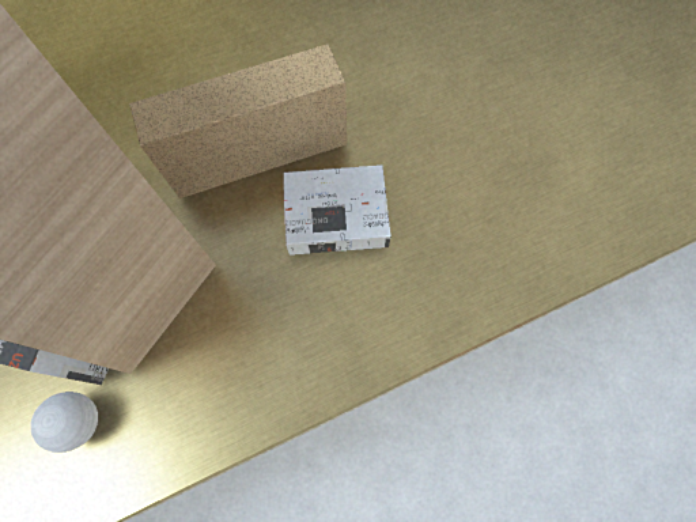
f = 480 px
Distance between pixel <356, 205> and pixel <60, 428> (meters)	0.253
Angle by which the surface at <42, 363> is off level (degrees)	90
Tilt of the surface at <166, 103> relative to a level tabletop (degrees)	0
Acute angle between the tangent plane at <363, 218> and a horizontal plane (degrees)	0
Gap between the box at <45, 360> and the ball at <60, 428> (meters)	0.008
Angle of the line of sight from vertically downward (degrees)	20
